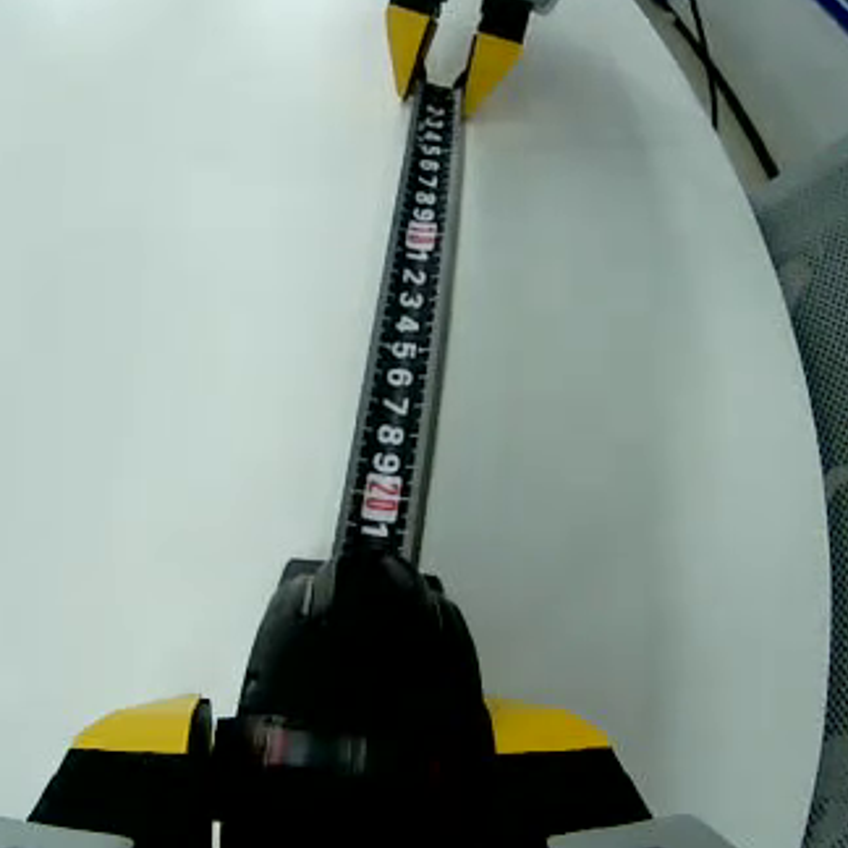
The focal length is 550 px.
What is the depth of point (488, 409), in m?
0.193
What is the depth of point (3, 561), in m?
0.170
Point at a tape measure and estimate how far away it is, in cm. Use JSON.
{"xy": [383, 511], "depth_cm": 17.8}
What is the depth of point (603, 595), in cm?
17.1
